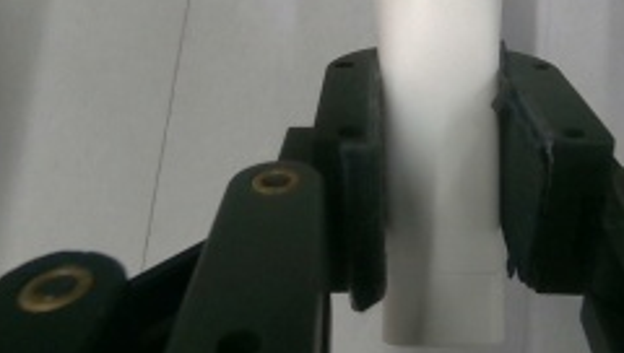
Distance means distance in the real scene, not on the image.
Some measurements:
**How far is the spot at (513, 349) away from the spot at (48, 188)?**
4.7 in.

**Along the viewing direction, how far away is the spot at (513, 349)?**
4.9 in.

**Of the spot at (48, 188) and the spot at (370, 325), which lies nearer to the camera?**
The spot at (370, 325).

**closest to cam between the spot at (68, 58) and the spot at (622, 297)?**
The spot at (622, 297).

